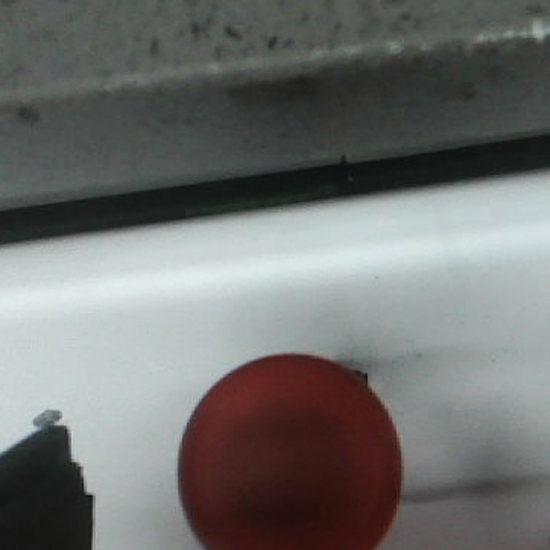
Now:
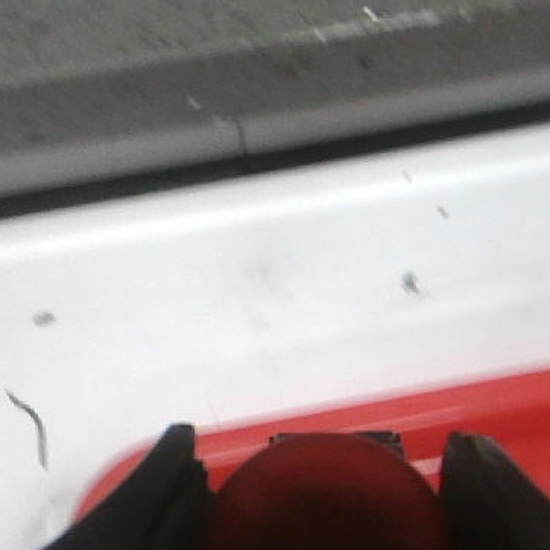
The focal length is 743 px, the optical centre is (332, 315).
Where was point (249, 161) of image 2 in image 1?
[351, 177]
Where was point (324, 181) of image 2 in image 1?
[464, 216]
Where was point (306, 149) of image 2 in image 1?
[437, 161]
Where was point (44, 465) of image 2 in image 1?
out of view
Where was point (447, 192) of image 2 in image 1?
out of view
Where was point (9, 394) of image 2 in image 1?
hidden
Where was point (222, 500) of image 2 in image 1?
on the gripper
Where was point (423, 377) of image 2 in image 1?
out of view
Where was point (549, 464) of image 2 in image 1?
out of view
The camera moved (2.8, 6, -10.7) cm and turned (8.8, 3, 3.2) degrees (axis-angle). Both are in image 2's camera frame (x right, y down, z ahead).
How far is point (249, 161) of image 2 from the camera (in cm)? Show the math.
Same point in image 1: (351, 177)
Lens distortion: small
With the camera's turn undone = (351, 177) rotated by (-8.8, -3, -3.2) degrees = (308, 293)
Parallax in y = 293 - 161 = 132 px
Pixels from centre = 293 - 315 = -22 px
Depth = (focal length * move down - pixels from centre * move ahead) / parallax = (743 * 6 - (-22) * (-10.7)) / 132 = (4458 - 235.4) / 132 = 4222.6 / 132 = 32.0 cm
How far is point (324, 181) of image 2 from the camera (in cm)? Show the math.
Same point in image 1: (464, 216)
Lens distortion: small
With the camera's turn undone = (464, 216) rotated by (-8.8, -3, -3.2) degrees = (421, 325)
Parallax in y = 325 - 181 = 144 px
Pixels from centre = 325 - 315 = 10 px
Depth = (focal length * move down - pixels from centre * move ahead) / parallax = (743 * 6 - 10 * (-10.7)) / 144 = (4458 - (-107)) / 144 = 4565 / 144 = 31.7 cm
